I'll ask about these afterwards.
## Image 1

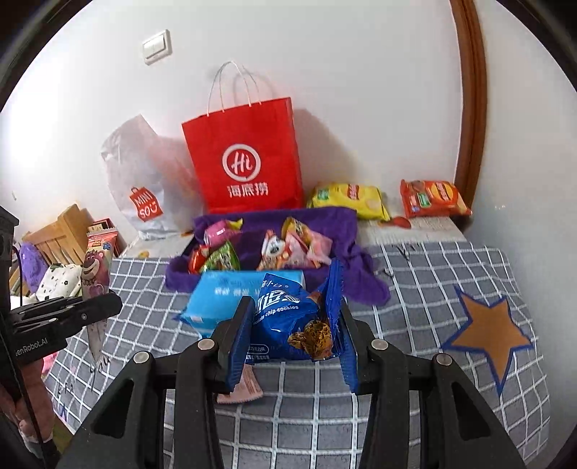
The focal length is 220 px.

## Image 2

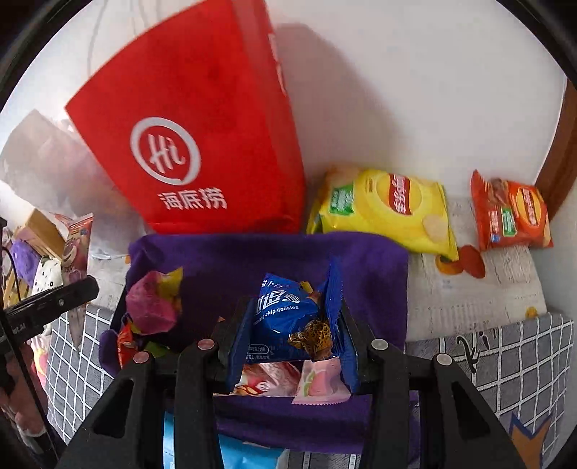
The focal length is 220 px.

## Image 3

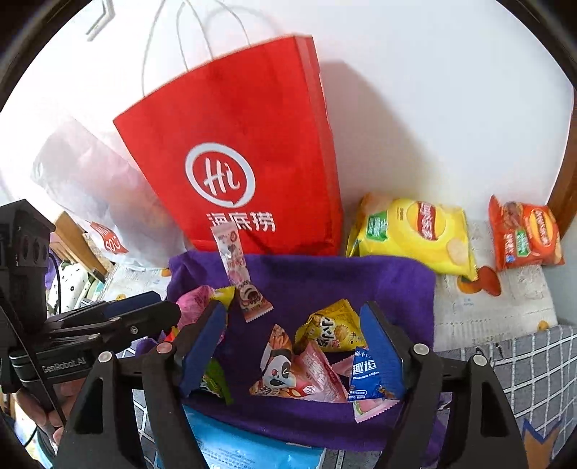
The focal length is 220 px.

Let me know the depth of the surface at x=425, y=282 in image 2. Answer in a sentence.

The surface at x=425, y=282 in image 2 is at a depth of 8.7 in.

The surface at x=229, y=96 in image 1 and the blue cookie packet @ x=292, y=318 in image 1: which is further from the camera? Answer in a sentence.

As for the surface at x=229, y=96 in image 1 and the blue cookie packet @ x=292, y=318 in image 1, the farther away is the surface at x=229, y=96 in image 1.

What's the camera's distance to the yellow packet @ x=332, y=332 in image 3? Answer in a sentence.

The z-distance from the camera to the yellow packet @ x=332, y=332 in image 3 is 7.6 in.

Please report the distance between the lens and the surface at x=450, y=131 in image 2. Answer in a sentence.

The surface at x=450, y=131 in image 2 lies at roughly 8.5 in from the camera.

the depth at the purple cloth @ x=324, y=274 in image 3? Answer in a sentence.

The z-distance from the camera to the purple cloth @ x=324, y=274 in image 3 is 10.8 in.

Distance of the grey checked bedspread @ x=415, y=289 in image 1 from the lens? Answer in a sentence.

Judging by eye, the grey checked bedspread @ x=415, y=289 in image 1 is 12.3 in from the camera.

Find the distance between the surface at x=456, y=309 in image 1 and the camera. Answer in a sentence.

Looking through the camera, the surface at x=456, y=309 in image 1 is about 10.4 in away.

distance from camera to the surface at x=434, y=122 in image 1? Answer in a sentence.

From where the picture was taken, the surface at x=434, y=122 in image 1 is about 16.9 in away.

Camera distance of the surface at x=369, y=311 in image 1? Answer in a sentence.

The image puts the surface at x=369, y=311 in image 1 at a depth of 11.8 in.

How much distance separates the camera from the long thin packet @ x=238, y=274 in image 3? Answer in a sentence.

The depth of the long thin packet @ x=238, y=274 in image 3 is 9.9 in.

